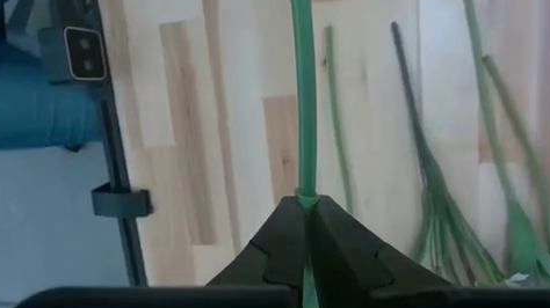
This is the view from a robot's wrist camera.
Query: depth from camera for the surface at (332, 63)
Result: Its depth is about 31.6 centimeters.
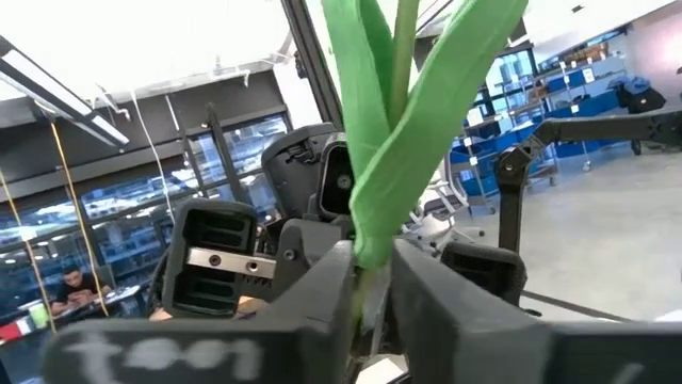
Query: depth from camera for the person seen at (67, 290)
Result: Its depth is about 358.7 centimeters.
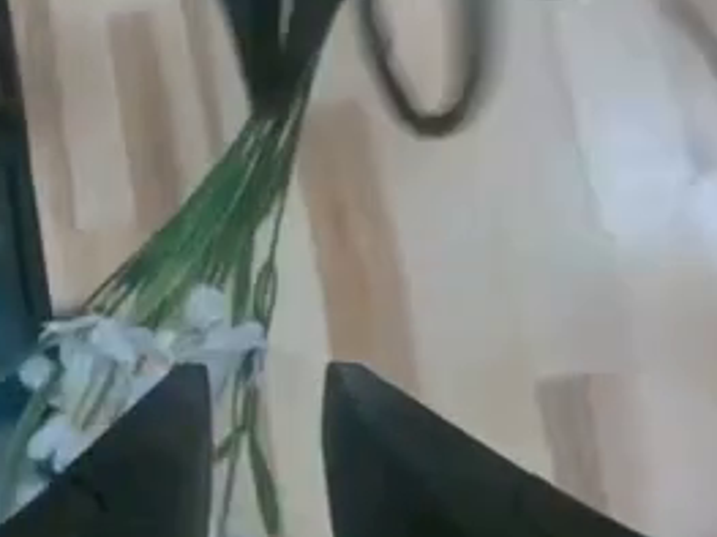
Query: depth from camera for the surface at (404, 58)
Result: Its depth is about 45.1 centimeters.
